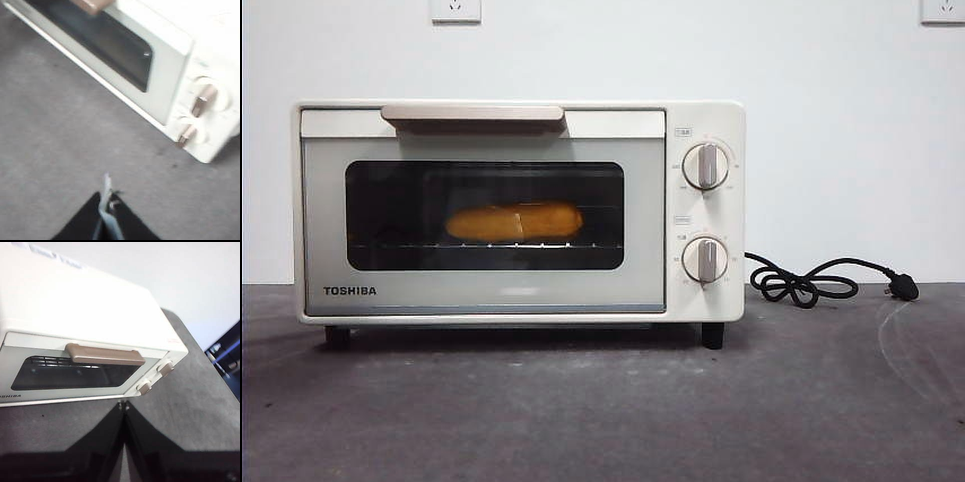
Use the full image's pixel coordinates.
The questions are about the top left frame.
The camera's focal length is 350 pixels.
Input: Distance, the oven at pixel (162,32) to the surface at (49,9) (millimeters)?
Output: 196 mm.
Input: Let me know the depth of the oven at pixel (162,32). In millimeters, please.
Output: 297 mm.
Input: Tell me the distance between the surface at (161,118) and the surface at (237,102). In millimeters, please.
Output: 123 mm.
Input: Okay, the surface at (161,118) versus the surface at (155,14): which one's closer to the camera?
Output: The surface at (155,14).
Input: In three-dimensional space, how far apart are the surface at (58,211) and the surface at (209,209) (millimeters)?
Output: 175 mm.
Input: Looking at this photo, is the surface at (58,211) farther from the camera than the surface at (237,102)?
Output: Yes.
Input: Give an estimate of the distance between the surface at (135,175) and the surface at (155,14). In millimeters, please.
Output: 207 mm.
